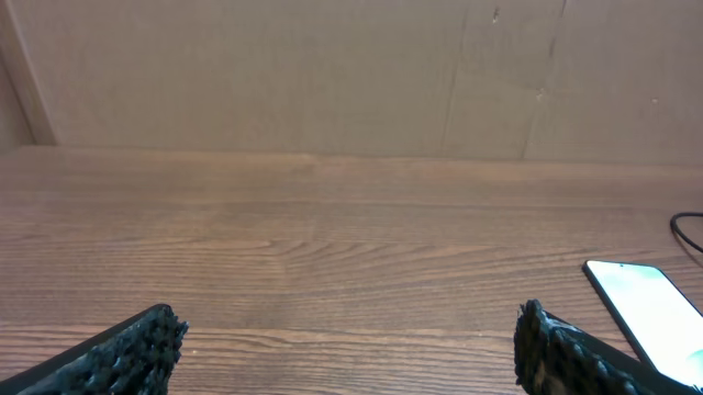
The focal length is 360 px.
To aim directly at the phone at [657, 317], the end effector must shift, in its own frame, down.
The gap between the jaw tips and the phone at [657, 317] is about 14 in.
